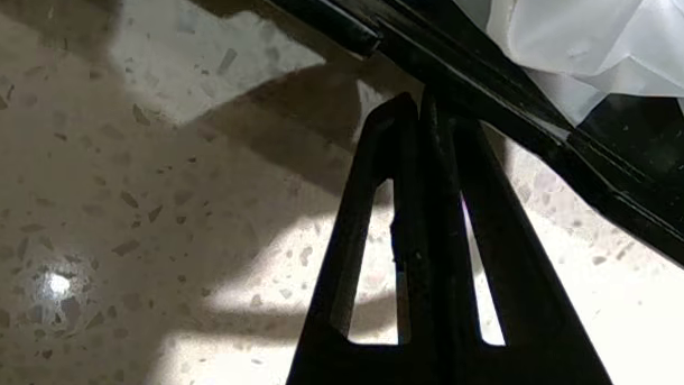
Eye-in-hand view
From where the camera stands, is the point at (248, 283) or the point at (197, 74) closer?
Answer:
the point at (197, 74)
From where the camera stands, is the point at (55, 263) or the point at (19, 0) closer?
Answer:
the point at (19, 0)
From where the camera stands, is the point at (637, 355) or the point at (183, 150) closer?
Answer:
the point at (183, 150)
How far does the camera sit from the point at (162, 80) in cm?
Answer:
14.7 centimetres
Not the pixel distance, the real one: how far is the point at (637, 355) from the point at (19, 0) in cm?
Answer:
18.1 centimetres
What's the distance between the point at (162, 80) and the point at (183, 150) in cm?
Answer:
1.6 centimetres
